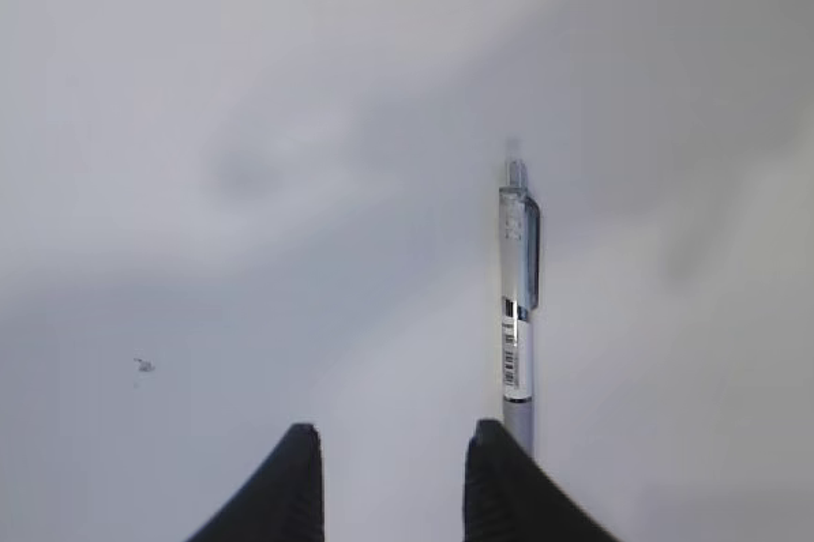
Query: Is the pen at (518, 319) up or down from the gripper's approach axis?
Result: down
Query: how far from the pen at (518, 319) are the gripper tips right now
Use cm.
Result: 15
